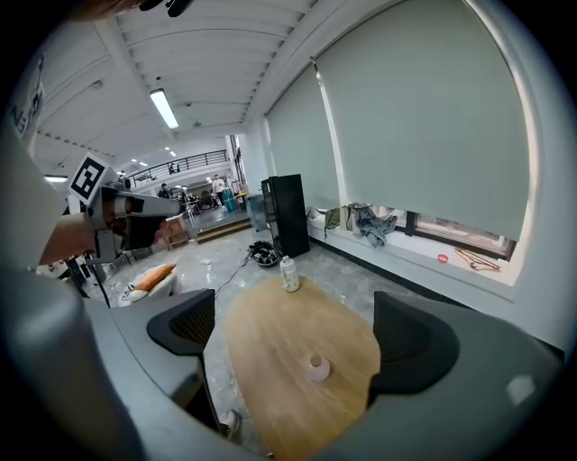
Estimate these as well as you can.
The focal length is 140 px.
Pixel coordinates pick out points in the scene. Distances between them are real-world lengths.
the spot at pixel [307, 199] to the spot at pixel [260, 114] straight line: 90.8 inches
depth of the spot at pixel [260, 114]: 98.8 inches
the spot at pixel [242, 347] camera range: 15.9 inches
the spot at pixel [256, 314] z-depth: 21.8 inches
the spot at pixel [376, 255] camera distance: 45.5 inches
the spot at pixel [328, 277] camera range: 53.1 inches
